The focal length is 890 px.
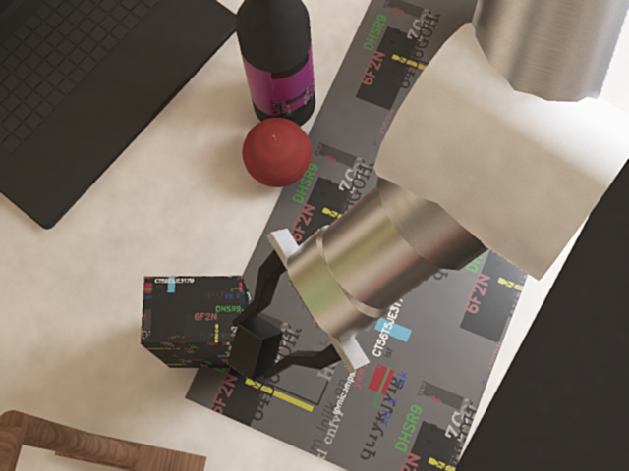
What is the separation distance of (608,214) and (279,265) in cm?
130.2

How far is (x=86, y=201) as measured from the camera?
1051 millimetres

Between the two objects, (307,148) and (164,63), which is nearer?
(307,148)

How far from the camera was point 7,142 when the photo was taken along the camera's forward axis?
3.488 feet

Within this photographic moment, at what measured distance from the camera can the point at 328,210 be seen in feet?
3.399

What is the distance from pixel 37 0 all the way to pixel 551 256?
2.770 ft

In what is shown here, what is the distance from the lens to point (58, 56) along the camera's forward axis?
1.095 metres

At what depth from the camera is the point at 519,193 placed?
19.24 inches

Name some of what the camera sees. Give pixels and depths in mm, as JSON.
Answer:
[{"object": "box", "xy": [192, 318], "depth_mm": 850}]

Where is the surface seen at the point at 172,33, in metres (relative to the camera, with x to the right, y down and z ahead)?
(-0.175, -0.248, 1.100)

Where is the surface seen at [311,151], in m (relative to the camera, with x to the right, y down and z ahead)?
(-0.004, -0.095, 1.013)

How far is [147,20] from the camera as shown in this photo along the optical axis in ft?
3.630

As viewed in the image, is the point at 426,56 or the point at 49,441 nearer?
the point at 49,441

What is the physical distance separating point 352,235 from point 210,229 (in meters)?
0.483

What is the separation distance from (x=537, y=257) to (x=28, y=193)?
2.332 feet

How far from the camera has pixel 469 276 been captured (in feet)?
3.305

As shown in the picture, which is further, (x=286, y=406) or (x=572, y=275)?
(x=572, y=275)

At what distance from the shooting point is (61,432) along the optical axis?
692mm
